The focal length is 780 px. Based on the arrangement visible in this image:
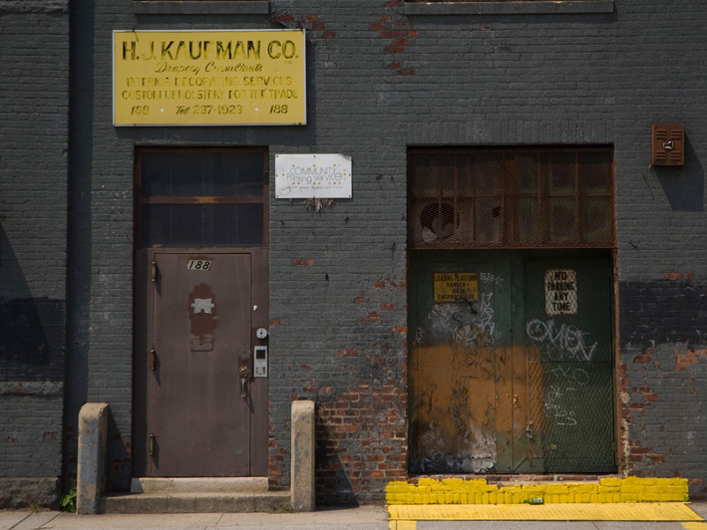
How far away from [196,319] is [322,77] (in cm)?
270

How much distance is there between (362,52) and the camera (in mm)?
7646

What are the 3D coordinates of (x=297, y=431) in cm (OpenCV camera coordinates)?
(-51, 153, 709)

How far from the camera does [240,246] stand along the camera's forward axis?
7737 millimetres

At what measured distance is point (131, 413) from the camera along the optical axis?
7533 mm

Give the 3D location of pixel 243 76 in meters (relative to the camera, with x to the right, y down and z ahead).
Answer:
(-1.08, -1.86, 7.63)

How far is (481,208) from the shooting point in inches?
304

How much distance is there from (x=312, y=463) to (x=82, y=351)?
8.25 feet

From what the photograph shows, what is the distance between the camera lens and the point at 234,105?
25.0 feet

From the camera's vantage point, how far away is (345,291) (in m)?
7.58

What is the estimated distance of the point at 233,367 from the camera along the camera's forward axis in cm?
766

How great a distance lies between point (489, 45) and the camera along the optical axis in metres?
7.66

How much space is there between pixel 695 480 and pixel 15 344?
6660 millimetres

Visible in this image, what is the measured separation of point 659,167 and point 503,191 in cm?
153

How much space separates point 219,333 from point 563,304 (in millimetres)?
3470

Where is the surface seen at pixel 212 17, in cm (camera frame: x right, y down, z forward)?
(-139, -245, 767)

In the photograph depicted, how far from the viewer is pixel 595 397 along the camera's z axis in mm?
7798

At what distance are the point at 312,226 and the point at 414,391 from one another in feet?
6.36
